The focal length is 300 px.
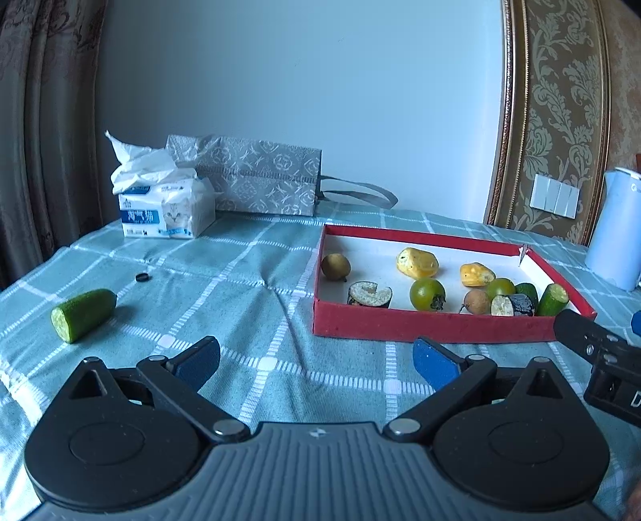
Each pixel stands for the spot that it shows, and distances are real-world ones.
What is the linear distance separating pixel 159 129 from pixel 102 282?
0.699 metres

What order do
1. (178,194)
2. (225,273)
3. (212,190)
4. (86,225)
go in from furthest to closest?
1. (86,225)
2. (212,190)
3. (178,194)
4. (225,273)

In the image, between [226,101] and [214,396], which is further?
[226,101]

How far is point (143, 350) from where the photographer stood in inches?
7.93

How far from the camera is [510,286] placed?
10.71 inches

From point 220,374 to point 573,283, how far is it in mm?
521

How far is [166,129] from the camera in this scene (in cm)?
76.0

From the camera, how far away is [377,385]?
195 millimetres

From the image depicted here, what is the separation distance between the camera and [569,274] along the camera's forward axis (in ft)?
1.266

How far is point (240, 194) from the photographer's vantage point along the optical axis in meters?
0.486

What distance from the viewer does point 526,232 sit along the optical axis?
23.43 inches

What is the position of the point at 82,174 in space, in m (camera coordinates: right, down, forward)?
(-0.795, -0.313, 0.747)

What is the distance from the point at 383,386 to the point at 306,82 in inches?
29.06

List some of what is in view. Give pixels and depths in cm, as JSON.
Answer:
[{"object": "checked green cloth", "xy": [240, 289], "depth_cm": 29.1}, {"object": "small black cap", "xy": [142, 277], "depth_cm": 29.0}, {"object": "grey patterned bag", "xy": [257, 180], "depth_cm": 49.0}, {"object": "red tray", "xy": [421, 327], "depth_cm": 22.5}, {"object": "tissue pack", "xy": [164, 209], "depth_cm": 37.2}]

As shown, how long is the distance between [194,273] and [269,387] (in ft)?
0.593

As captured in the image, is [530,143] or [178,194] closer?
[178,194]

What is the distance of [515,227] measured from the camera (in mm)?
656

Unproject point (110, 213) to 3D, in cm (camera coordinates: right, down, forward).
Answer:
(-74.9, -19.6, 88.8)
